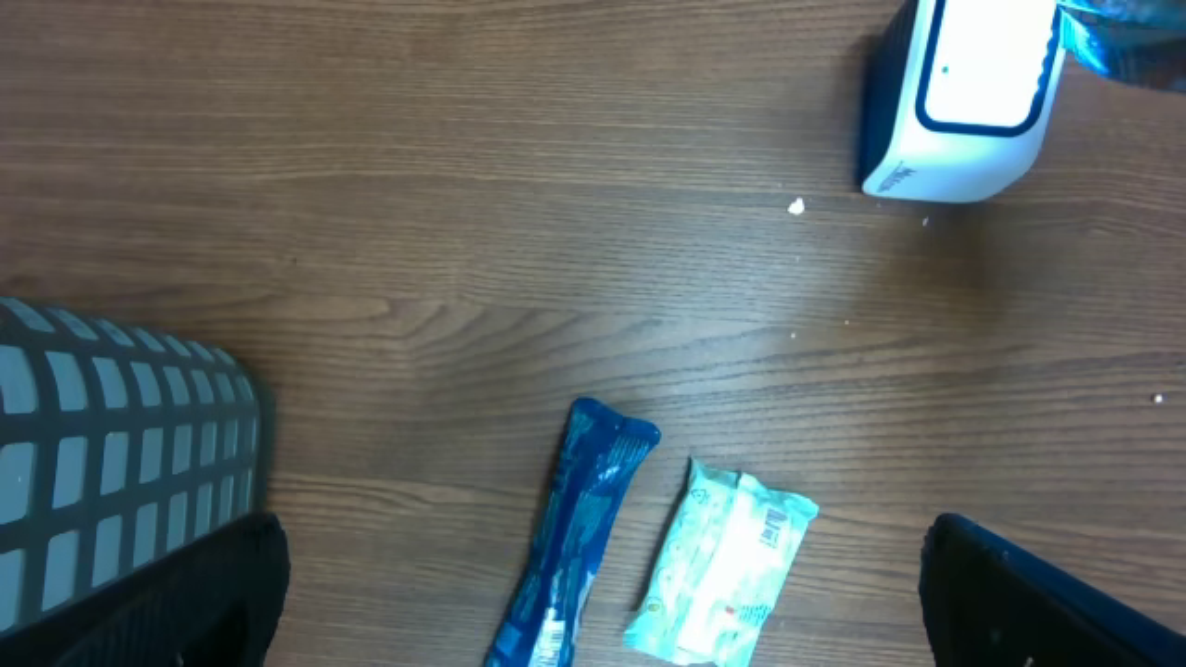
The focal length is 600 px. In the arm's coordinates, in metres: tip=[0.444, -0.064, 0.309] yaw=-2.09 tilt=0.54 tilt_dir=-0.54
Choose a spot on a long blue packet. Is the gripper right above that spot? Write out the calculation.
Long blue packet: pixel (612, 441)
Going straight down, the gripper lands at: (587, 427)
Gap right in the image ≈ 0.015 m
Gap up in the image ≈ -0.008 m
Image right, in the arm's axes = (cos(yaw), sin(yaw)) = (cos(-2.09), sin(-2.09)) = (-0.496, -0.868)
Image up, in the arm's axes = (-sin(yaw), cos(yaw)) = (0.868, -0.496)
Move = gap right × image right + gap up × image up = 0.015 × (-0.496, -0.868) + (-0.008) × (0.868, -0.496) = (-0.014, -0.009) m
Target = tip + move = (0.444, -0.064) + (-0.014, -0.009) = (0.430, -0.073) m
Length of the move = √((-0.014)² + (-0.009)²) = 0.017 m
Lined up (within 0.02 m)? 0.017 < 0.02, so yes
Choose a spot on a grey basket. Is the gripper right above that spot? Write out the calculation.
Grey basket: pixel (134, 408)
Going straight down, the gripper lands at: (587, 427)
Gap right in the image ≈ -0.194 m
Gap up in the image ≈ 0.015 m
Image right, in the arm's axes = (cos(yaw), sin(yaw)) = (cos(-2.09), sin(-2.09)) = (-0.496, -0.868)
Image up, in the arm's axes = (-sin(yaw), cos(yaw)) = (0.868, -0.496)
Move = gap right × image right + gap up × image up = -0.194 × (-0.496, -0.868) + 0.015 × (0.868, -0.496) = (0.109, 0.161) m
Target = tip + move = (0.444, -0.064) + (0.109, 0.161) = (0.553, 0.097) m
Length of the move = √(0.109² + 0.161²) = 0.194 m
Lined up (within 0.02 m)? 0.194 ≥ 0.02, so no
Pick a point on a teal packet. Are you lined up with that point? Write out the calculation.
Teal packet: pixel (738, 527)
Going straight down, the gripper lands at: (587, 427)
Gap right in the image ≈ 0.093 m
Gap up in the image ≈ -0.060 m
Image right, in the arm's axes = (cos(yaw), sin(yaw)) = (cos(-2.09), sin(-2.09)) = (-0.496, -0.868)
Image up, in the arm's axes = (-sin(yaw), cos(yaw)) = (0.868, -0.496)
Move = gap right × image right + gap up × image up = 0.093 × (-0.496, -0.868) + (-0.060) × (0.868, -0.496) = (-0.098, -0.051) m
Target = tip + move = (0.444, -0.064) + (-0.098, -0.051) = (0.346, -0.115) m
Length of the move = √((-0.098)² + (-0.051)²) = 0.110 m
Lined up (within 0.02 m)? 0.110 ≥ 0.02, so no
